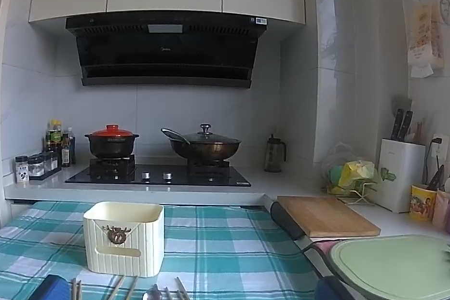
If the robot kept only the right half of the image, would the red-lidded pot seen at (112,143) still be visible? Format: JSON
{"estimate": "no"}
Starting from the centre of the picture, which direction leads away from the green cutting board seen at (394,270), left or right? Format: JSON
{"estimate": "left"}
